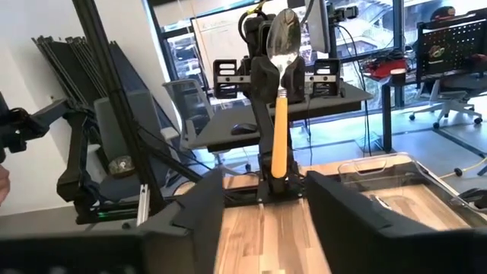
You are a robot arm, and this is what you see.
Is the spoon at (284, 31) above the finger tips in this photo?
yes
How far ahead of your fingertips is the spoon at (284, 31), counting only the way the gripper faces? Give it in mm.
205 mm
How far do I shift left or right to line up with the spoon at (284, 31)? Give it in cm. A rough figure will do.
3 cm right
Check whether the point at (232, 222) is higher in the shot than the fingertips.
no
